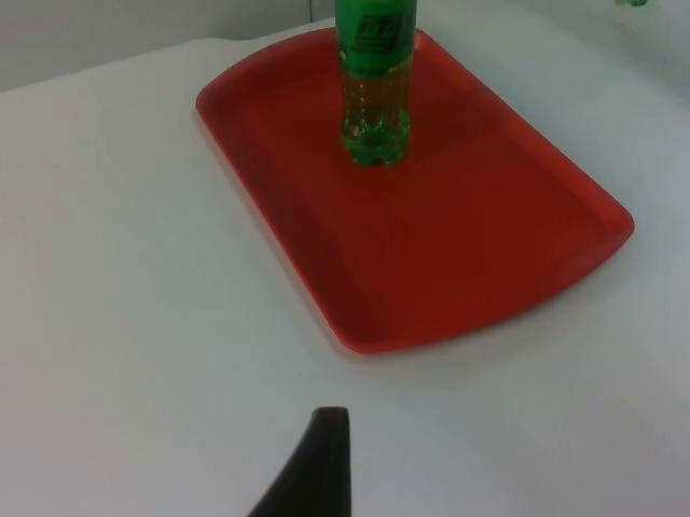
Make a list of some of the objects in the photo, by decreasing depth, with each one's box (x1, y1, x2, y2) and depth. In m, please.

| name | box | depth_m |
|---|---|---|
| red tray | [197, 29, 634, 352] | 0.538 |
| green plastic bottle | [336, 0, 417, 166] | 0.482 |

